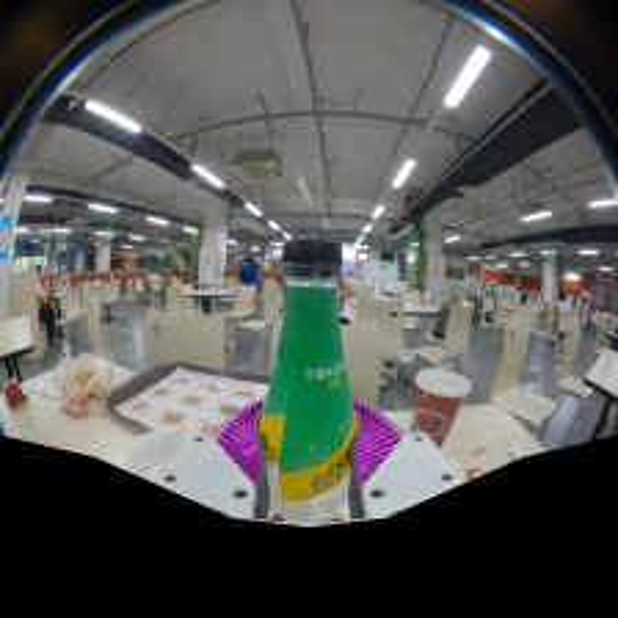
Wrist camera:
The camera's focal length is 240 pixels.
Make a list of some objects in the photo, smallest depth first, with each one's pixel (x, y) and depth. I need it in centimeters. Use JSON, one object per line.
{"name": "paper cup", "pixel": [440, 395], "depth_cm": 27.1}
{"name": "beige chair", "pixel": [362, 343], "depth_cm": 73.0}
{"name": "beige chair", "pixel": [169, 340], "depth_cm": 73.5}
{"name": "beige chair", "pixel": [456, 343], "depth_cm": 152.2}
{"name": "fluorescent ceiling light", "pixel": [404, 172], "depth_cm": 320.7}
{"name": "fluorescent ceiling light", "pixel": [202, 172], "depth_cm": 336.7}

